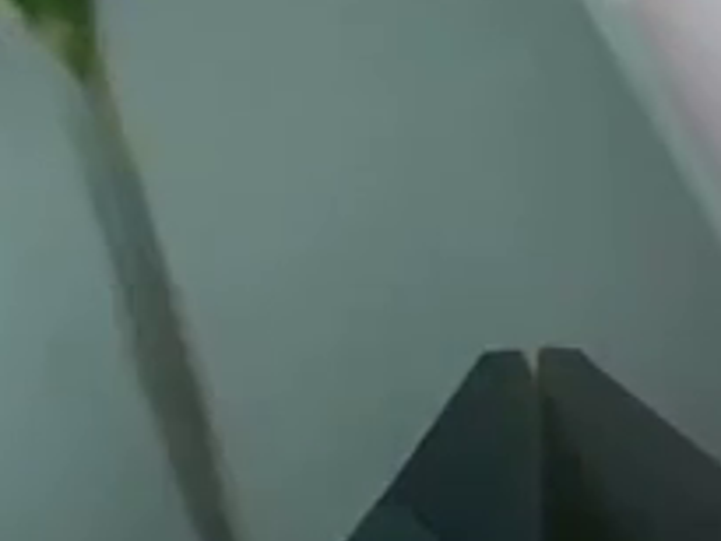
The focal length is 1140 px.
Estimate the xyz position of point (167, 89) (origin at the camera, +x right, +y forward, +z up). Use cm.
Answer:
(-3.3, 19.8, 3.1)

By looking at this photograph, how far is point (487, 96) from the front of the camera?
159mm

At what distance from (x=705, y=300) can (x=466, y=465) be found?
70 mm

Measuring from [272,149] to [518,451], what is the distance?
0.110 meters

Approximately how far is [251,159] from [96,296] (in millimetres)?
44

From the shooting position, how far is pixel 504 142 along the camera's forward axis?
0.518 ft

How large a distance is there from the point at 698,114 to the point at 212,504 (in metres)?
0.103

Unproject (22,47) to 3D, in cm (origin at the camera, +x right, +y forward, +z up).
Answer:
(-6.6, 22.6, 4.4)

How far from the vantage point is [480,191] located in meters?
0.161

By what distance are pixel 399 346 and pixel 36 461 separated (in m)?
0.076

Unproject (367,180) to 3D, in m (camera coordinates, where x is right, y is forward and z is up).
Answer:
(0.001, 0.173, 0.014)

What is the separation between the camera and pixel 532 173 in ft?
0.509

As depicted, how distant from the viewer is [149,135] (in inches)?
7.90

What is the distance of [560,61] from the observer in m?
0.152

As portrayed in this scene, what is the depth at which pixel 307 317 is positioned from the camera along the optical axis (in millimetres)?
180

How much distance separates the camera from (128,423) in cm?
20.3

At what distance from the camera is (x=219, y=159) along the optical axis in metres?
0.191
